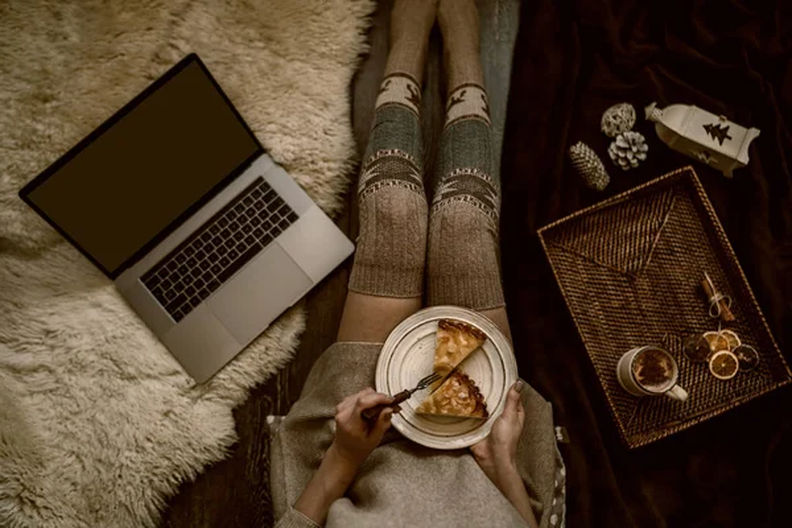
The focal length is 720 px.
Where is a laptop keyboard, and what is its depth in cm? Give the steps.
Location: (218, 248)
Edge pixels: (157, 300), (280, 197)
Span in pixels = √((280 − 157)² + (300 − 197)²) = 160 px
Actual span ≈ 28.6 cm
Depth = focal length × actual span / span in pixels = 720 × 28.6 / 160 = 128.7 cm
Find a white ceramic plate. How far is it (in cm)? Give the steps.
Location: (419, 364)
Edge pixels: (399, 325), (490, 429)
Span in pixels = √((490 − 399)² + (429 − 325)²) = 138 px
Actual span ≈ 21.9 cm
Depth = focal length × actual span / span in pixels = 720 × 21.9 / 138 = 114.3 cm
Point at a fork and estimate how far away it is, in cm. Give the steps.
Location: (399, 397)
Edge pixels: (363, 419), (440, 375)
Span in pixels = √((440 − 363)² + (419 − 375)²) = 89 px
Actual span ≈ 12.2 cm
Depth = focal length × actual span / span in pixels = 720 × 12.2 / 89 = 98.7 cm
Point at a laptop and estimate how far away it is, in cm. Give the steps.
Location: (189, 218)
Edge pixels: (102, 126), (279, 313)
Span in pixels = √((279 − 102)² + (313 − 126)²) = 257 px
Actual span ≈ 45.4 cm
Depth = focal length × actual span / span in pixels = 720 × 45.4 / 257 = 127.2 cm
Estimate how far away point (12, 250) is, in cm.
132.1
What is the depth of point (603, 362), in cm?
125.3
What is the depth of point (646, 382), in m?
1.17
